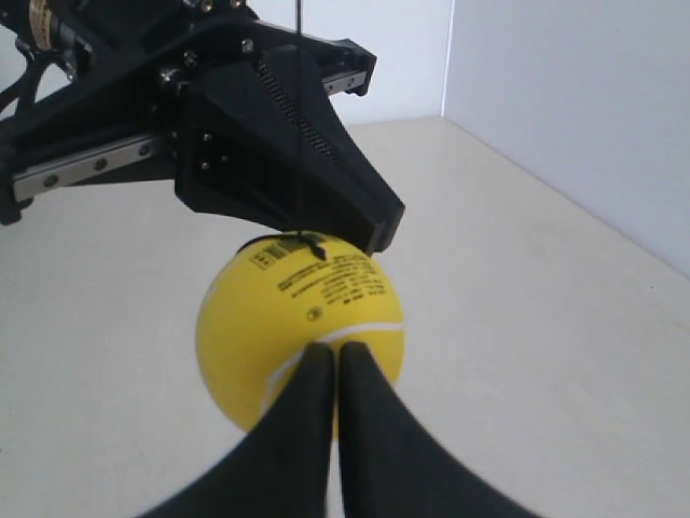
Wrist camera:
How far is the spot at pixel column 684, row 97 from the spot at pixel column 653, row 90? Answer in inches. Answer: roughly 1.4 inches
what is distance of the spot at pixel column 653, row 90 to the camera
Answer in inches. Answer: Looks like 20.1 inches.
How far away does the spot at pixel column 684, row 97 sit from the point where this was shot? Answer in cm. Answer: It's roughly 48.0 centimetres from the lens.
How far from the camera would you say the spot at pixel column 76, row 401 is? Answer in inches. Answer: It's 13.9 inches away.
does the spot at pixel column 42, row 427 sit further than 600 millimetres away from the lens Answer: No
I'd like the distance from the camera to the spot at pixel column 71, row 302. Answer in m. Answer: Estimated at 0.452 metres.
